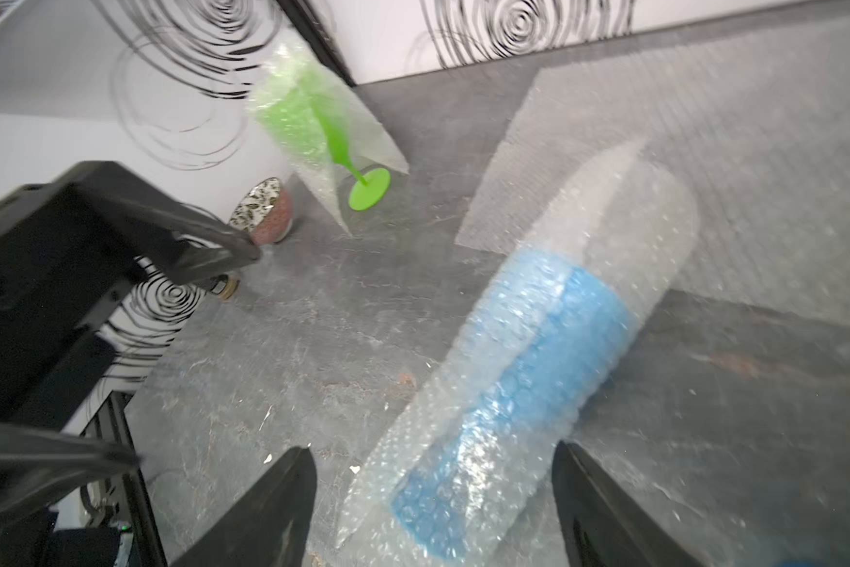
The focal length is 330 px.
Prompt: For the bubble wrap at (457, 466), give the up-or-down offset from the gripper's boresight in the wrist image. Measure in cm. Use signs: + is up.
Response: -8.1

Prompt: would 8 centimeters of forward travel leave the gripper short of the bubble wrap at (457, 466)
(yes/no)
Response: no

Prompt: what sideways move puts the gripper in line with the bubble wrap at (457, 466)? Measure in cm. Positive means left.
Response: -1.2

